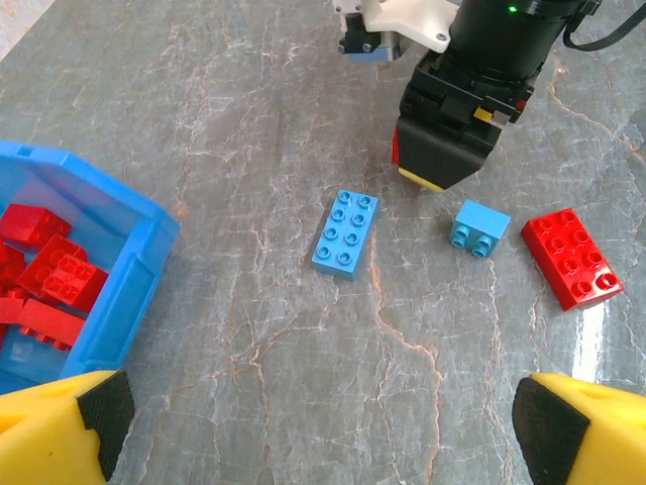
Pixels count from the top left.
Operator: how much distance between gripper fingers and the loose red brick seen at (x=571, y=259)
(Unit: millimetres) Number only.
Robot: 233
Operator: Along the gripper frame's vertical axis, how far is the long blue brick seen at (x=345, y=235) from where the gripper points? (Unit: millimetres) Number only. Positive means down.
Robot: 49
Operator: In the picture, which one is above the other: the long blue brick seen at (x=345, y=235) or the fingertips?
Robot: the long blue brick seen at (x=345, y=235)
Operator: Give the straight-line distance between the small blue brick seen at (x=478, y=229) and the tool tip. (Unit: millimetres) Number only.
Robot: 208
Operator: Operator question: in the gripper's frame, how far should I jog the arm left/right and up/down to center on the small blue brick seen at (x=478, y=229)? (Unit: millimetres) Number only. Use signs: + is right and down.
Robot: 104, 36
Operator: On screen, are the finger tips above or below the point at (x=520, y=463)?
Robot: above
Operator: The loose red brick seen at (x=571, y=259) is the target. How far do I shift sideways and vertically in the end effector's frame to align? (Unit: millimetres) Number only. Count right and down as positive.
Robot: 162, 49
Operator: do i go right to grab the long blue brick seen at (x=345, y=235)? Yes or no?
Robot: yes
